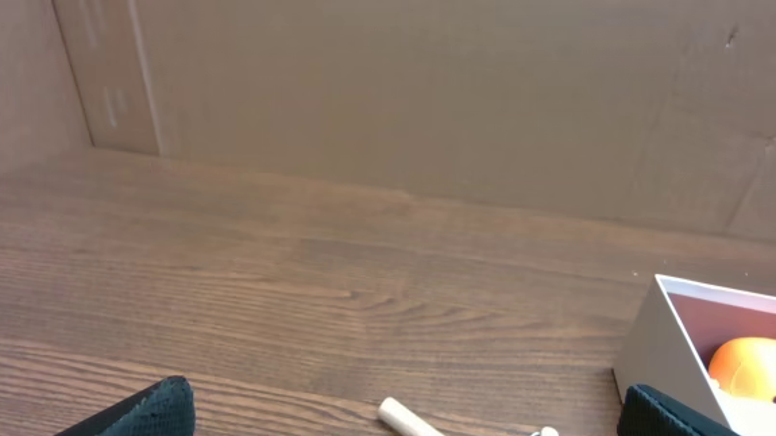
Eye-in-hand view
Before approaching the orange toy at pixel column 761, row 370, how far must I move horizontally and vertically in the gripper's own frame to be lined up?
You'd move 8.8 inches right and 4.8 inches down.
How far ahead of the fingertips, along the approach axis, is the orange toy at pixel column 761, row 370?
It's 5.6 inches.
